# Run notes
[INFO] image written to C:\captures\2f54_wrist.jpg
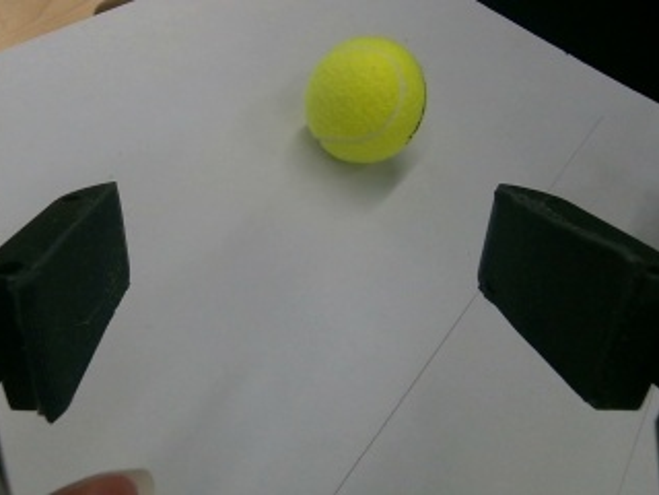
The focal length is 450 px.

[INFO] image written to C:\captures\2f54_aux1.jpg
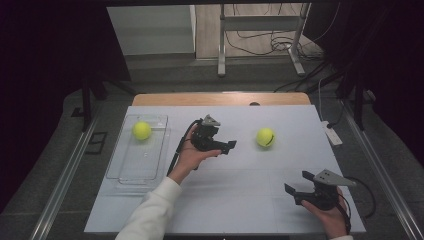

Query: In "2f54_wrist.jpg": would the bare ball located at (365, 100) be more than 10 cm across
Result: No
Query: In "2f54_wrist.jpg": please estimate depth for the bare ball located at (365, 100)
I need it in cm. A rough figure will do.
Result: 22 cm
